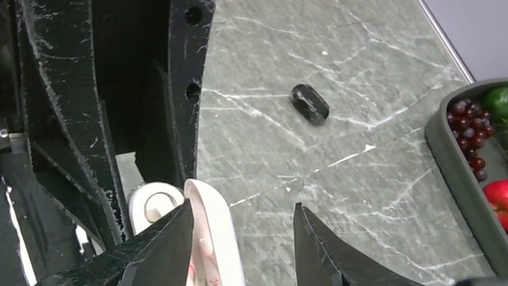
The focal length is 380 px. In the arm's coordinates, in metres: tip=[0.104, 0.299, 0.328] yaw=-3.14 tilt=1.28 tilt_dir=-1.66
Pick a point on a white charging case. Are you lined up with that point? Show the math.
White charging case: pixel (215, 279)
Spot straight below the gripper: (235, 219)
Gap right in the picture ≈ -0.005 m
Gap up in the picture ≈ -0.023 m
Picture right, in the arm's axes = (cos(yaw), sin(yaw)) = (cos(-3.14), sin(-3.14)) = (-1.000, -0.002)
Picture up, in the arm's axes = (-sin(yaw), cos(yaw)) = (0.002, -1.000)
Move = gap right * picture right + gap up * picture up = -0.005 * (-1.000, -0.002) + (-0.023) * (0.002, -1.000) = (0.005, 0.023) m
Target = tip + move = (0.104, 0.299) + (0.005, 0.023) = (0.109, 0.322) m
Length of the move = sqrt(0.005^2 + 0.023^2) = 0.024 m
Lined up (within 0.02 m)? 0.024 >= 0.02, so no
